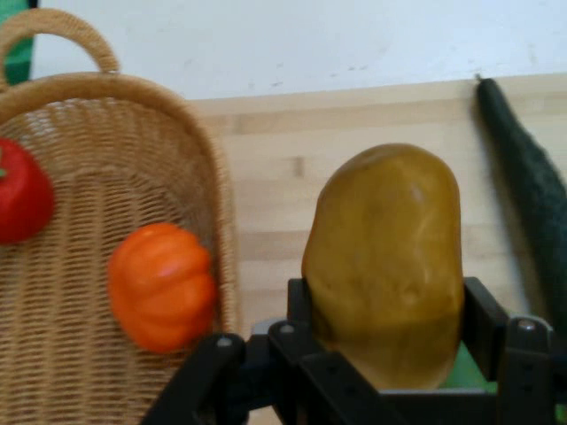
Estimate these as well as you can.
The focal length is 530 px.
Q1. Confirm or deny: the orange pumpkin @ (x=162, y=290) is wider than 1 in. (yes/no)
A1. yes

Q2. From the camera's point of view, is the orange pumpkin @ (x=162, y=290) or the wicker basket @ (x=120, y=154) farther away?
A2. the wicker basket

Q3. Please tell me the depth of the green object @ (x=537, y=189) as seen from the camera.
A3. about 14.7 in

